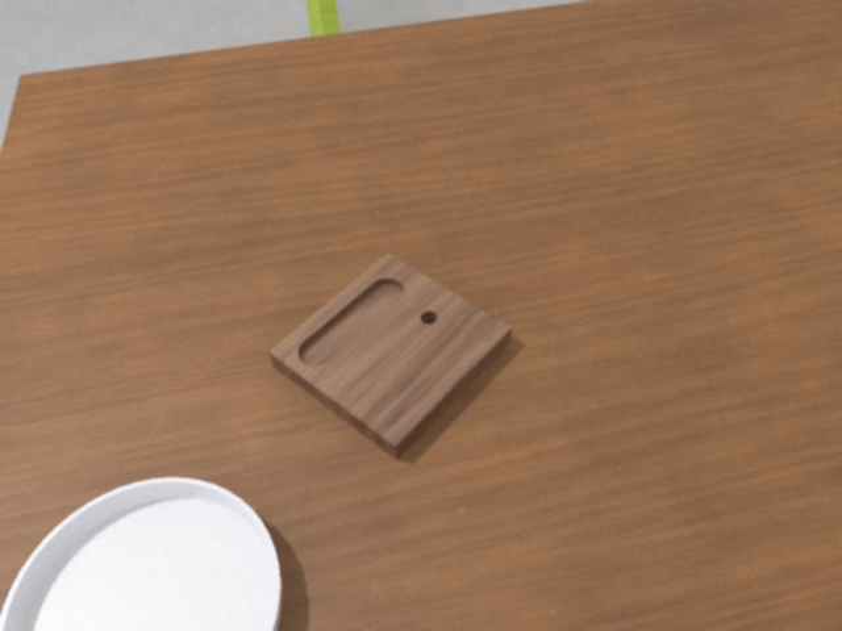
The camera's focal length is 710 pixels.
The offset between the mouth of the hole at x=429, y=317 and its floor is 7 millimeters.
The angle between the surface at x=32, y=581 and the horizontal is 82°.
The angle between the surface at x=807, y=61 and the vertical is 90°.
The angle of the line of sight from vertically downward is 40°.
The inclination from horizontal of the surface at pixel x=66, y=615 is 0°.
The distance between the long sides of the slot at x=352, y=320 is 16 millimeters.
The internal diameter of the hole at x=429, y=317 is 8 millimeters.
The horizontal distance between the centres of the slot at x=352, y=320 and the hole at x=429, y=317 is 33 millimeters.
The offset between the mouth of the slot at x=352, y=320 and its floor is 4 millimeters.
